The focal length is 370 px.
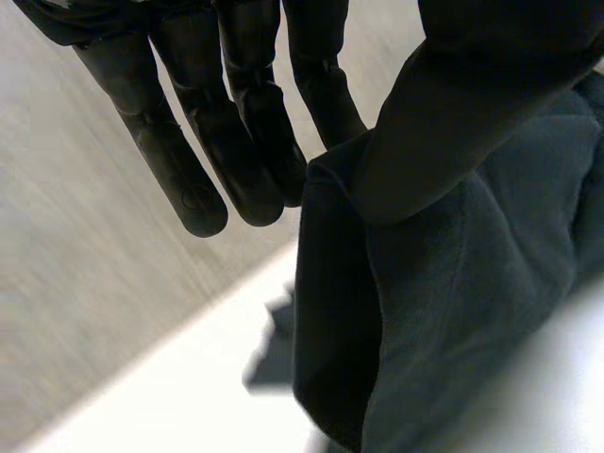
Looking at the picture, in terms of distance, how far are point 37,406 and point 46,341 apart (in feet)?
0.341

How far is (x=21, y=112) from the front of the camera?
0.592 m

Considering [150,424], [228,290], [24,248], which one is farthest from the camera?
[228,290]

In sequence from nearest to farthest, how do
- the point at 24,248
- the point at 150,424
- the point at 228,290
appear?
the point at 150,424
the point at 24,248
the point at 228,290

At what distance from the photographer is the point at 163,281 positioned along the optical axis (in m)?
0.689

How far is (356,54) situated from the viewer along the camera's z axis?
908 mm

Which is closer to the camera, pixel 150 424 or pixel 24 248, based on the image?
pixel 150 424

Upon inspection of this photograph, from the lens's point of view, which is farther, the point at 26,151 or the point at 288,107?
the point at 288,107

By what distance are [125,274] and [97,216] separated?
111 mm

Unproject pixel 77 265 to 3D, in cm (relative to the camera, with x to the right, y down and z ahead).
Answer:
(-38.2, 6.1, 62.5)

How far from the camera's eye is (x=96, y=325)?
636 millimetres

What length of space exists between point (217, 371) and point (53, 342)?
32.7 cm

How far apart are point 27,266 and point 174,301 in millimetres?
239

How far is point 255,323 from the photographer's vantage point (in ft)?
1.817

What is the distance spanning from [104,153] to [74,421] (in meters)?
0.447

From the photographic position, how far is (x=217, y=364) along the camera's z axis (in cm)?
49.6

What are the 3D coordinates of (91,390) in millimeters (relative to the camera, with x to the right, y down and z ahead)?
(-364, 276, 630)

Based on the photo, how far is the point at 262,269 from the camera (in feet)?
2.569

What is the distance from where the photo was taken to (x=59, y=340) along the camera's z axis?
61.0 centimetres

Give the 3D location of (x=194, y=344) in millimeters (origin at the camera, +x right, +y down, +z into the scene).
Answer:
(-177, 189, 604)

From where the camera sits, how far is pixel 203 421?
1.297 ft

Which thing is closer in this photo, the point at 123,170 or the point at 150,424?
the point at 150,424

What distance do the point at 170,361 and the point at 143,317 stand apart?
0.121 m
